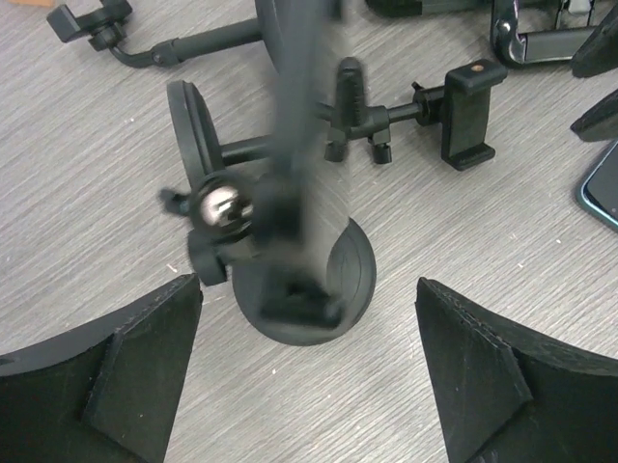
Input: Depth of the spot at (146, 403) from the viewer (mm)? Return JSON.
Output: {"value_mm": 101}
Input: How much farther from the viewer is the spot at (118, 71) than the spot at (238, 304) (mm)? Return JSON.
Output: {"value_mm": 60}
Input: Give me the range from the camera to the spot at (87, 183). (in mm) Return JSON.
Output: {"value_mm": 376}
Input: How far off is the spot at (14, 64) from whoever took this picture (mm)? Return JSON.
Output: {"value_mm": 414}
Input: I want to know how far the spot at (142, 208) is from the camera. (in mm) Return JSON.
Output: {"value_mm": 364}
